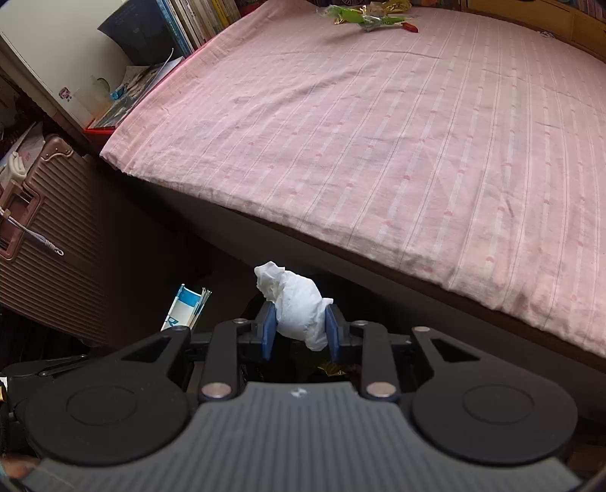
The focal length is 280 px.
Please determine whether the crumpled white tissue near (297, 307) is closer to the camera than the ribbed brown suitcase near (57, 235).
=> yes
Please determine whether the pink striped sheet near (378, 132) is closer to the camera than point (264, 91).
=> yes
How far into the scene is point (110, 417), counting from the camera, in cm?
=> 4.0cm
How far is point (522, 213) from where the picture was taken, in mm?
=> 178mm
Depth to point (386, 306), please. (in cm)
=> 43.8cm
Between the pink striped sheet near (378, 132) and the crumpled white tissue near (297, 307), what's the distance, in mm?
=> 204mm
